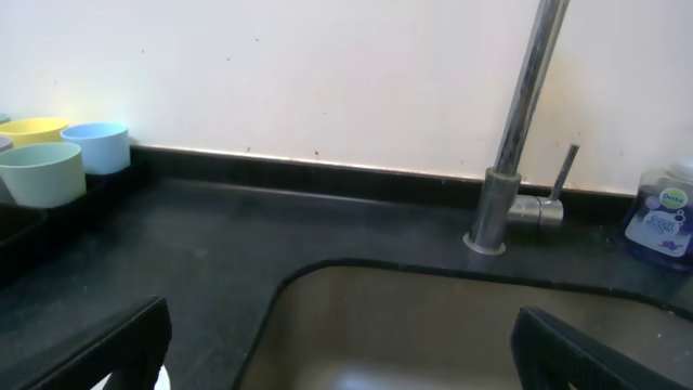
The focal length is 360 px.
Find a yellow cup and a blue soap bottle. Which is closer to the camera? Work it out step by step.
Yellow cup: at (37, 130), depth ≈ 47.7 cm
Blue soap bottle: at (657, 223), depth ≈ 41.4 cm
Depths: 41.4 < 47.7
Closer: blue soap bottle
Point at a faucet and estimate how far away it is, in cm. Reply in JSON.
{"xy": [506, 207], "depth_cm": 38.7}
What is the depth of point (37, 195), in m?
0.370
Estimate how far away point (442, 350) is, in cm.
30.0
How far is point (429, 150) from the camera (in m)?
0.496
